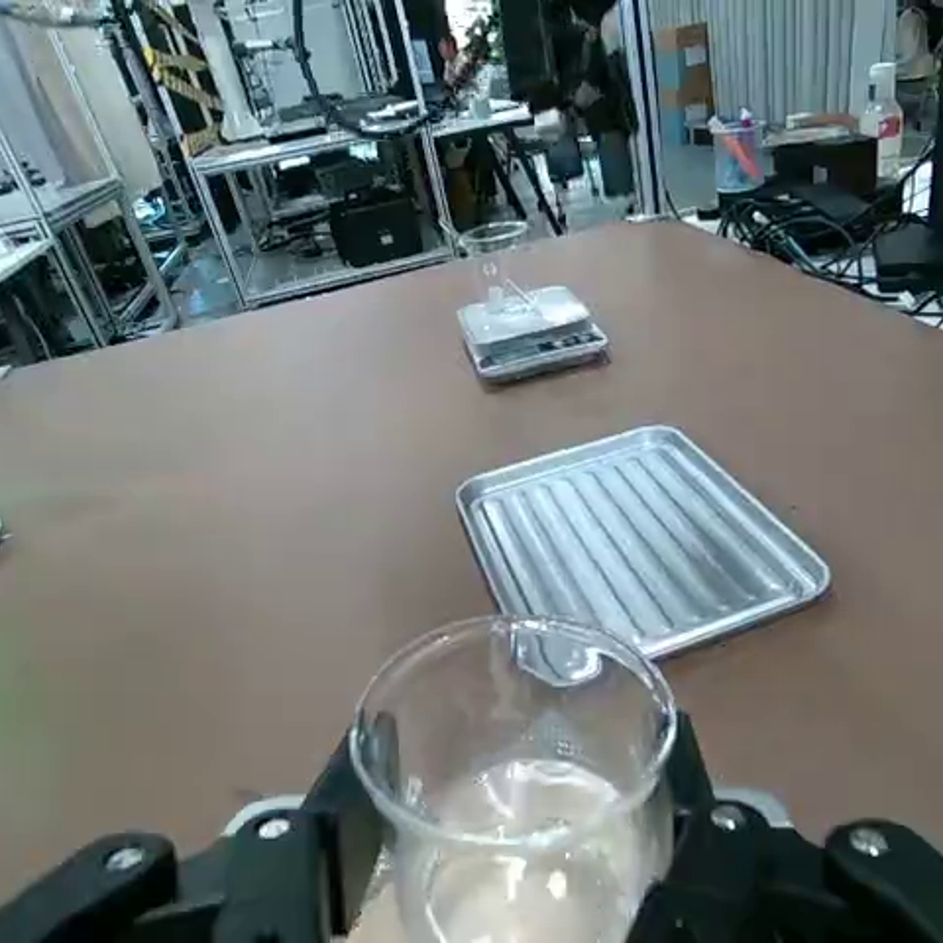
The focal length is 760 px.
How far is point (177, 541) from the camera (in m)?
0.651
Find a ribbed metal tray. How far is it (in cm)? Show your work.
Position in the image: (625, 535)
Edge pixels: (492, 590), (762, 507)
Span in the image = √((762 − 492)² + (590 − 507)²) = 282 px
Actual span ≈ 19.9 cm
Distance from the camera = focal length × actual span / span in the image = 760 × 19.9 / 282 = 53.6 cm
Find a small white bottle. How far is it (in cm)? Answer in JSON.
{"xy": [883, 116], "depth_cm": 130.7}
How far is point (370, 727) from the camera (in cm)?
13.7
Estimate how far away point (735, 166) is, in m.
1.284
